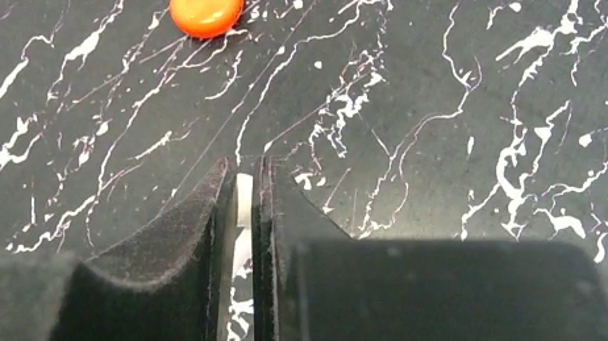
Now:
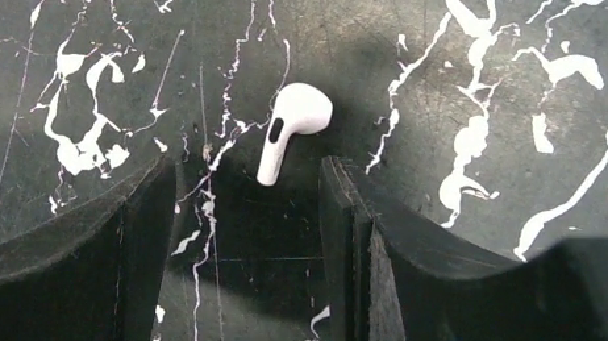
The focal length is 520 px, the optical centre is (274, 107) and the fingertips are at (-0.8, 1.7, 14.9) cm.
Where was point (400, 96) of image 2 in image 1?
[468, 223]
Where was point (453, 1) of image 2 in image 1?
[501, 177]
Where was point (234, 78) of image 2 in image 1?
[374, 198]
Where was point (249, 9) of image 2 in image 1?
[388, 163]
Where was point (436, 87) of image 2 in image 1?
[489, 222]
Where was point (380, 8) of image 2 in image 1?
[461, 175]
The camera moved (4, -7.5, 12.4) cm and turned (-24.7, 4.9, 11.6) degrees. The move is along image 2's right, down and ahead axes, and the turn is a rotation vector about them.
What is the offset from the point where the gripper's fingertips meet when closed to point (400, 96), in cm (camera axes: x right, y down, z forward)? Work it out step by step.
Same point in image 1: (468, 223)
Lens distortion: small
With the camera's turn undone = (468, 223) rotated by (24.7, -4.9, -11.6) degrees = (417, -40)
Shift in y = -40 - 96 = -136 px
Pixels from centre = -40 - 107 = -147 px
Depth = (focal length * move down - pixels from centre * move ahead) / shift = (520 * (-7.5) - (-147) * 12.4) / (-136) = (-3900 - (-1822.8)) / (-136) = -2077.2 / (-136) = 15.3 cm
Right of the camera = (x - centre x) * depth / focal length = (400 - 274) * 15.3 / 520 = 3.7 cm
Down from the camera = (y - centre y) * depth / focal length = (96 - 107) * 15.3 / 520 = -0.3 cm
From the fingertips = (right, down, depth) - fingertips = (3.7, -0.3, 15.3) - (-0.8, 1.7, 14.9) = (4.5, -2.0, 0.4) cm
Is that point where the fingertips would close? no
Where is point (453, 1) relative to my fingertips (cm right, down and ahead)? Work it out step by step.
Same point in image 1: (501, 177)
Lens distortion: small
With the camera's turn undone = (501, 177) rotated by (24.7, -4.9, -11.6) degrees = (447, -94)
Shift in y = -94 - 1 = -95 px
Pixels from centre = -94 - 107 = -201 px
Depth = (focal length * move down - pixels from centre * move ahead) / shift = (520 * (-7.5) - (-201) * 12.4) / (-95) = (-3900 - (-2492.4)) / (-95) = -1407.6 / (-95) = 14.8 cm
Right of the camera = (x - centre x) * depth / focal length = (453 - 274) * 14.8 / 520 = 5.1 cm
Down from the camera = (y - centre y) * depth / focal length = (1 - 107) * 14.8 / 520 = -3.0 cm
From the fingertips = (right, down, depth) - fingertips = (5.1, -3.0, 14.8) - (-0.8, 1.7, 14.9) = (5.9, -4.7, -0.1) cm
Is that point where the fingertips would close? no
